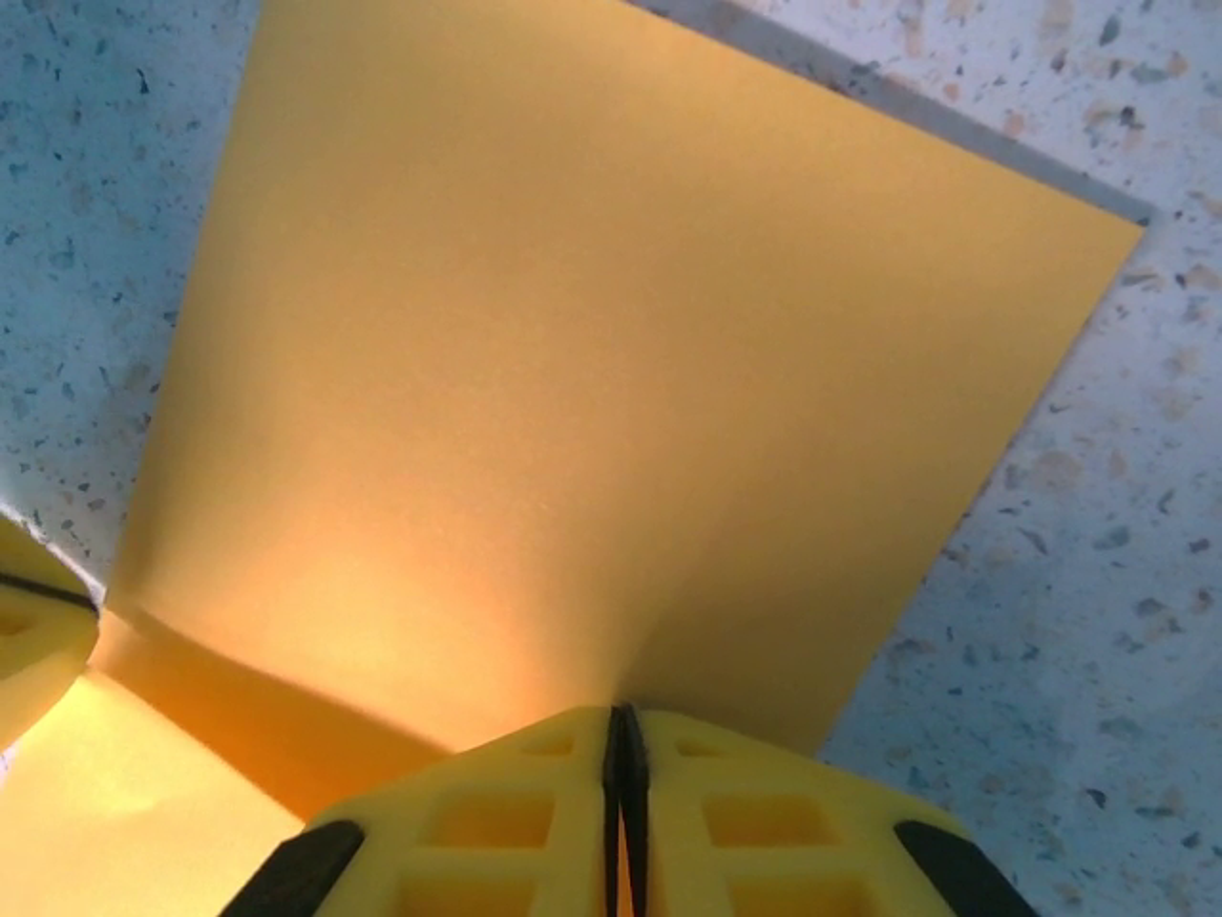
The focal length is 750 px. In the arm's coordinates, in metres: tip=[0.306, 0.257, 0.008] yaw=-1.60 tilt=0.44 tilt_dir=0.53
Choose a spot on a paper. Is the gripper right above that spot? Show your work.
Paper: at (608, 358)
Spot straight below the gripper: (625, 742)
Offset right in the picture ≈ -0.001 m
Offset up in the picture ≈ 0.047 m
Picture right, in the arm's axes = (cos(yaw), sin(yaw)) = (cos(-1.60), sin(-1.60)) = (-0.029, -1.000)
Picture up, in the arm's axes = (-sin(yaw), cos(yaw)) = (1.000, -0.029)
Move = offset right × picture right + offset up × picture up = -0.001 × (-0.029, -1.000) + 0.047 × (1.000, -0.029) = (0.047, 0.000) m
Target = tip + move = (0.306, 0.257) + (0.047, 0.000) = (0.353, 0.257) m
Length of the move = √(0.047² + 0.000²) = 0.047 m
Lined up (within 0.02 m)? 0.047 ≥ 0.02, so no
